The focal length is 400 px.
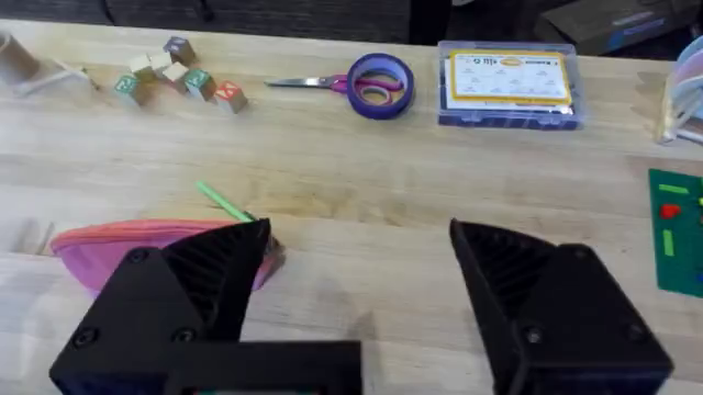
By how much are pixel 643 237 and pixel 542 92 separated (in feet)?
0.720

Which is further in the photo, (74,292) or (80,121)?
(80,121)

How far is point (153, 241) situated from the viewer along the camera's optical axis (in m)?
0.424

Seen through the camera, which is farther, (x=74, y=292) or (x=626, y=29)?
(x=626, y=29)

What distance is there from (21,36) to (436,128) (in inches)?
28.49

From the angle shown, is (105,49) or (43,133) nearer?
(43,133)

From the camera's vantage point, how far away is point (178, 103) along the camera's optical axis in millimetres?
609

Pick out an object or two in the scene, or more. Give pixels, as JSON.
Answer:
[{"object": "bag", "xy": [122, 244]}]

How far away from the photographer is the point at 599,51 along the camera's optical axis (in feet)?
5.483

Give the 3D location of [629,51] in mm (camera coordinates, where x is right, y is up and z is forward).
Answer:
(1155, 593, 1694)

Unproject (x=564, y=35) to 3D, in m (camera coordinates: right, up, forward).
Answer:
(0.860, 0.645, 1.662)

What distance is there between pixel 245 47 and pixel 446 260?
0.465 meters

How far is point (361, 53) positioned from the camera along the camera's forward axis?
2.105 feet

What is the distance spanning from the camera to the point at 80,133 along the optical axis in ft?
1.939

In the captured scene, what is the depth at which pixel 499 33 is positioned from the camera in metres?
1.829

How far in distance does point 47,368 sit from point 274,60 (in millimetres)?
496

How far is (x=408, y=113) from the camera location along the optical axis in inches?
22.96

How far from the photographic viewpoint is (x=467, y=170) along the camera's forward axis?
0.535m
